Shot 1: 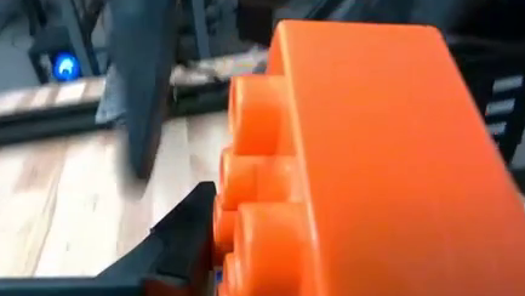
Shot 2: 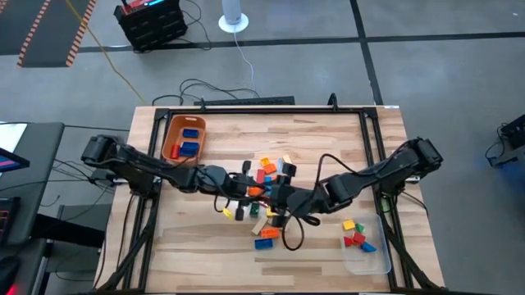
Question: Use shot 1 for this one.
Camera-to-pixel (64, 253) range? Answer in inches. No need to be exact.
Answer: 15

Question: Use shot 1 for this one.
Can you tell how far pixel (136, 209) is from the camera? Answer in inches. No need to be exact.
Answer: 16

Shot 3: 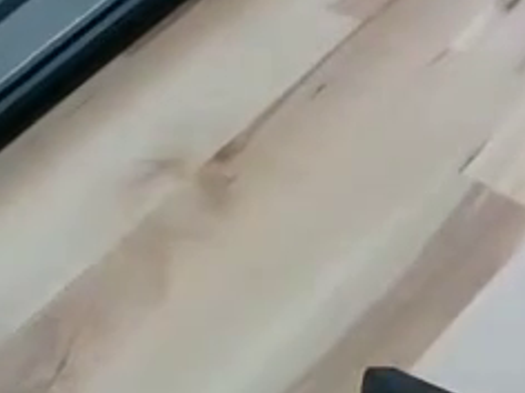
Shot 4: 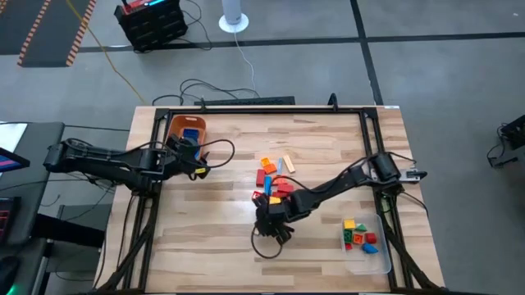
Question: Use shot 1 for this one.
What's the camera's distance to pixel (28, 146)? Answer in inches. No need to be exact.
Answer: 21

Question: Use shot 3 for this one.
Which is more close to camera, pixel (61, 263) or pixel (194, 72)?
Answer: pixel (61, 263)

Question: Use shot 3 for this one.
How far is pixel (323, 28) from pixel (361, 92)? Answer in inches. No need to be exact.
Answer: 2

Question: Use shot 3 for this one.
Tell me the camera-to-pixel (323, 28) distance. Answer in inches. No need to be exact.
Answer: 16

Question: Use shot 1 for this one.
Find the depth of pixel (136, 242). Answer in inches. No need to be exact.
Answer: 15

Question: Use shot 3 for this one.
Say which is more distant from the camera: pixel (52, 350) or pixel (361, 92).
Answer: pixel (361, 92)

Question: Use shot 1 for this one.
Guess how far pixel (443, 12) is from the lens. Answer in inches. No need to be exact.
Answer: 4

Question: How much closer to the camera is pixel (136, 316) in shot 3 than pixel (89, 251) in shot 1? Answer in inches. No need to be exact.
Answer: 3

